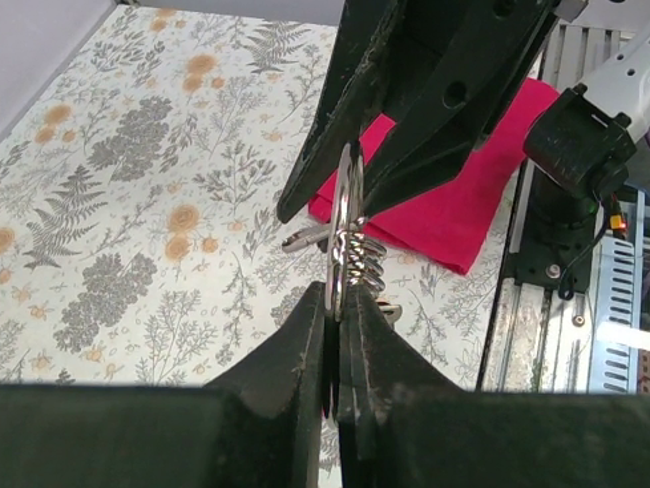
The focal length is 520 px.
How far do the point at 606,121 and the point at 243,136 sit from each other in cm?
43.3

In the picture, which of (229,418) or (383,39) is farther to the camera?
(383,39)

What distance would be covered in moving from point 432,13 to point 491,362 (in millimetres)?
375

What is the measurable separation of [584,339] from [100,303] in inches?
19.85

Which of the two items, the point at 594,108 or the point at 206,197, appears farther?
the point at 206,197

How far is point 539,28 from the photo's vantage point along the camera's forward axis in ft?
0.563

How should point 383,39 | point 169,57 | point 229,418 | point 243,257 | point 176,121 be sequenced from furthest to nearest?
point 169,57, point 176,121, point 243,257, point 383,39, point 229,418

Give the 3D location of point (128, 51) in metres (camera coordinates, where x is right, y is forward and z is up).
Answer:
(-0.311, 0.816, 0.305)

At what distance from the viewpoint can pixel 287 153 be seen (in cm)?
65.5

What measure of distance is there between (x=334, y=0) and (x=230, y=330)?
547mm

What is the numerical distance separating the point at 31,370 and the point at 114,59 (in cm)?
49.5

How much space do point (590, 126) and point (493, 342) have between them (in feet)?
0.703

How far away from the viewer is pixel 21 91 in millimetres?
796

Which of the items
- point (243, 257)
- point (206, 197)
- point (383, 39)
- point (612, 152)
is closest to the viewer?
point (383, 39)

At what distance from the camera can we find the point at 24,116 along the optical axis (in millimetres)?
773

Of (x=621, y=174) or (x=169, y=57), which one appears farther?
(x=169, y=57)

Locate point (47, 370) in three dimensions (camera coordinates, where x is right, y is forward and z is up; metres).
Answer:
(-0.289, 0.549, -0.131)

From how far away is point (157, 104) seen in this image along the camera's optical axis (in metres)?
0.740

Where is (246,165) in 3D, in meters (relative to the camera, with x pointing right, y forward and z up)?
(-0.098, 0.654, 0.099)

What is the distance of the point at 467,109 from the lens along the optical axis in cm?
19.9

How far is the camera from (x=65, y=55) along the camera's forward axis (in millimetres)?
840

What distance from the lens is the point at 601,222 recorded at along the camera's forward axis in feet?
1.757

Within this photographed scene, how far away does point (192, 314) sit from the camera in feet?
1.825
